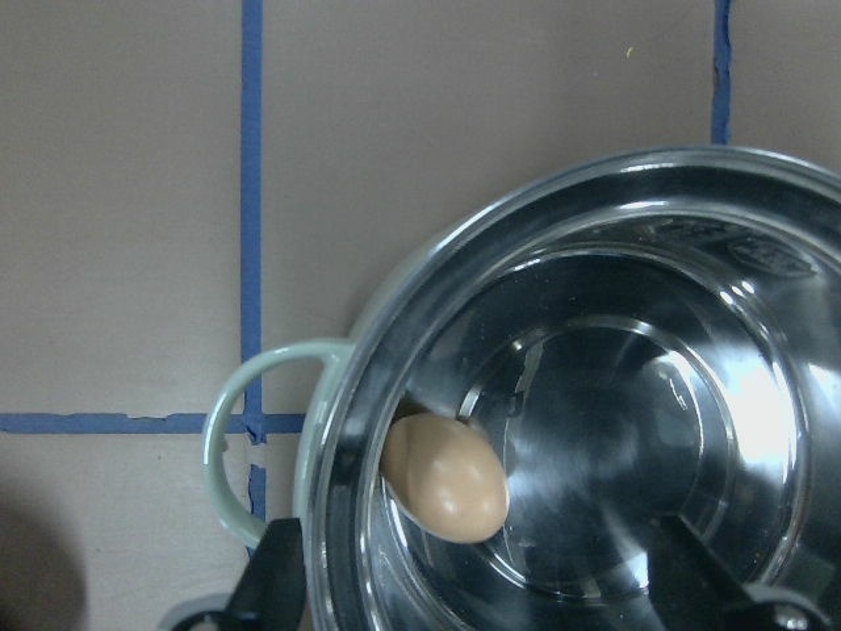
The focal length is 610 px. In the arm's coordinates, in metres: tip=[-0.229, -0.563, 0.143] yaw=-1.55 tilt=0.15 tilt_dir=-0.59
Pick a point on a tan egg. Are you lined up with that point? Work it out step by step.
Tan egg: at (442, 469)
Spot straight below the gripper: (440, 468)
Error right in the picture ≈ 0.001 m
Error up in the picture ≈ 0.000 m
Picture right, in the arm's axes = (cos(yaw), sin(yaw)) = (cos(-1.55), sin(-1.55)) = (0.021, -1.000)
Picture up, in the arm's axes = (-sin(yaw), cos(yaw)) = (1.000, 0.021)
Move = error right × picture right + error up × picture up = 0.001 × (0.021, -1.000) + 0.000 × (1.000, 0.021) = (0.000, -0.001) m
New position = tip + move = (-0.229, -0.563) + (0.000, -0.001) = (-0.229, -0.564) m
Length of the move = √(0.000² + (-0.001)²) = 0.001 m
Lined up (within 0.02 m)? 0.001 < 0.02, so yes
